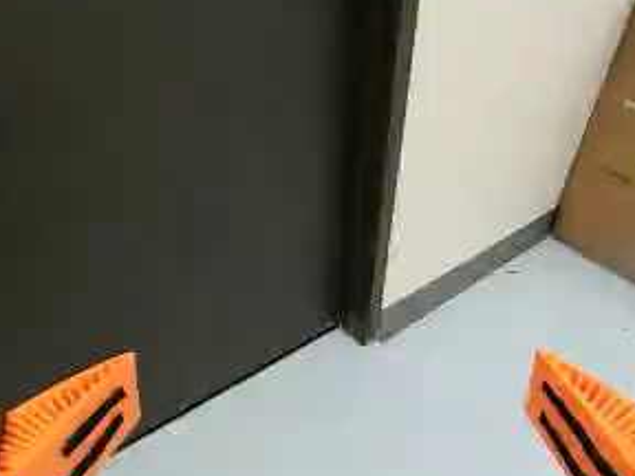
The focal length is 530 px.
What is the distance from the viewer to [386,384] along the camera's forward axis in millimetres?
1057

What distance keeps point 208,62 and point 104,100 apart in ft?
0.460

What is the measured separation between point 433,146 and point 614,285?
27.31 inches

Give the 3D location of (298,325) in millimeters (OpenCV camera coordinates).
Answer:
(-41, 179, 1084)

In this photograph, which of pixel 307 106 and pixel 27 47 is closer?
pixel 27 47

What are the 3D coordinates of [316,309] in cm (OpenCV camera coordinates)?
(-0.5, 14.9, 109.4)

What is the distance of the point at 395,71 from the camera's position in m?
0.783

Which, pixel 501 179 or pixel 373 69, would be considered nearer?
pixel 373 69

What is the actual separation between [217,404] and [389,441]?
1.097 feet

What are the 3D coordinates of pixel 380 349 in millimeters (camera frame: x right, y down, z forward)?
(132, 238, 1124)

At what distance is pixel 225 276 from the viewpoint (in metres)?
0.896

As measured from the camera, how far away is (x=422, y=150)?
931 mm

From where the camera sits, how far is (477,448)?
0.955 metres

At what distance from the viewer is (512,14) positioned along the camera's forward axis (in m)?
0.881

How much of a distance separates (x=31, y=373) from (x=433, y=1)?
2.613 feet

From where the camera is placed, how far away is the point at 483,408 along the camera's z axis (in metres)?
1.019

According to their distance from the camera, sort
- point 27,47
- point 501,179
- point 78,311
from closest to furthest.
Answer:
point 27,47, point 78,311, point 501,179

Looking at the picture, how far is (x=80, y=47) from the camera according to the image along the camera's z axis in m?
0.590

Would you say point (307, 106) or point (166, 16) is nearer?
point (166, 16)

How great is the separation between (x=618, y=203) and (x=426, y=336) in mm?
575

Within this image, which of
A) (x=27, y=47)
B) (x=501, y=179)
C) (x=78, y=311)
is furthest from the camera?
(x=501, y=179)

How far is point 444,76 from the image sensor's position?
86.5 centimetres

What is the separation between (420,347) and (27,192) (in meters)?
0.811
